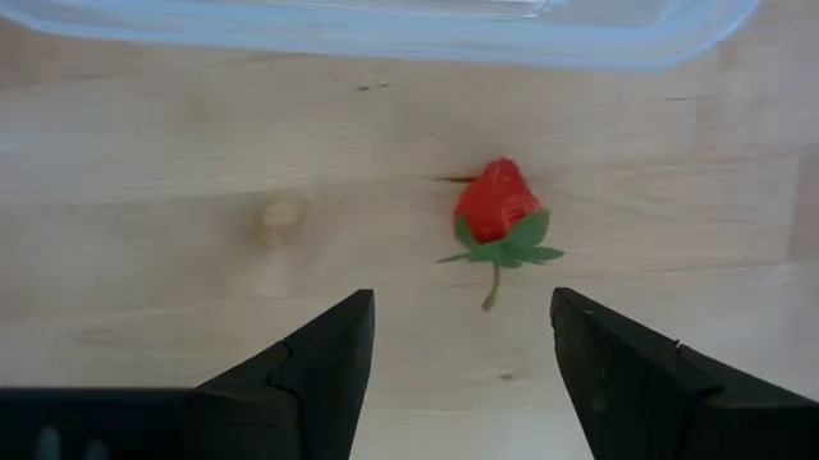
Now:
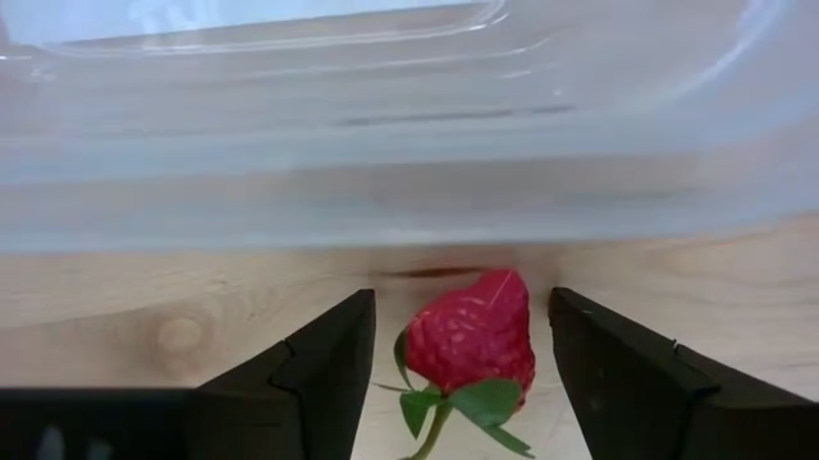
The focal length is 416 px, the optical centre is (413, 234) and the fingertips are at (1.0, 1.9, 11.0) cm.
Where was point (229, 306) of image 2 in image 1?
[322, 194]
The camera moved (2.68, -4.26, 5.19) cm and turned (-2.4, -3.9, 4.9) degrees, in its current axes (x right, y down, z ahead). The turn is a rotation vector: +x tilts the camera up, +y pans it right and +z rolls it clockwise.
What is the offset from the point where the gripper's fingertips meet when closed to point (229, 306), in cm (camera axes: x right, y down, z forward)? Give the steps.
Match in image 1: (322, 194)
Lens distortion: small
Corrected for the turn = (322, 194) rotated by (2.4, 3.9, -4.9) degrees = (347, 184)
Shift in y = 184 - 306 = -122 px
Pixels from centre = 184 - 234 = -50 px
Depth = (focal length × move down - pixels from centre × move ahead) / shift = (416 × (-4.26) - (-50) × 5.19) / (-122) = (-1772.16 - (-259.5)) / (-122) = -1512.66 / (-122) = 12.4 cm
Right of the camera = (x - centre x) × depth / focal length = (229 - 413) × 12.4 / 416 = -5.5 cm
Down from the camera = (y - centre y) × depth / focal length = (306 - 234) × 12.4 / 416 = 2.1 cm
Offset = (right, down, depth) - fingertips = (-5.5, 2.1, 12.4) - (1.0, 1.9, 11.0) = (-6.5, 0.2, 1.4) cm
Would closing now pinch that exact spot? no
